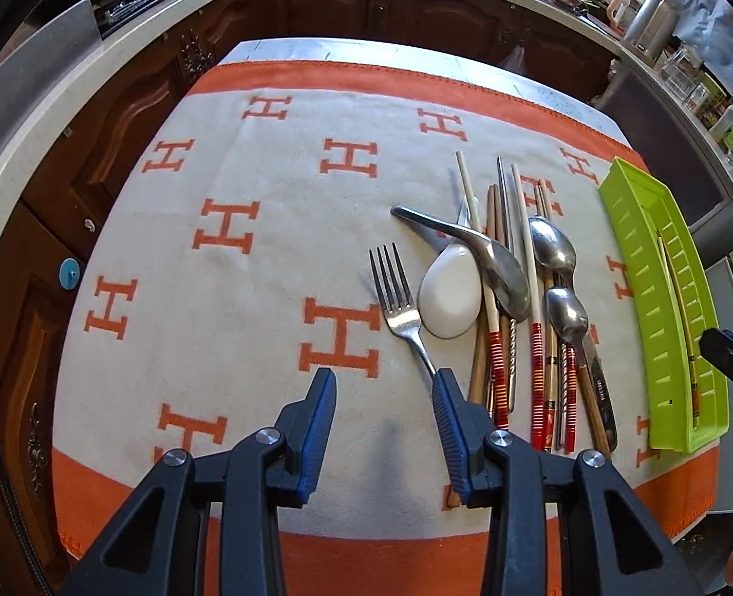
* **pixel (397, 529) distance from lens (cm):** 14.2
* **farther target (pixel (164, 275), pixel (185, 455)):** pixel (164, 275)
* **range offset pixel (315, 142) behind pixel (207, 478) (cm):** 17.8
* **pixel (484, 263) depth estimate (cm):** 18.7
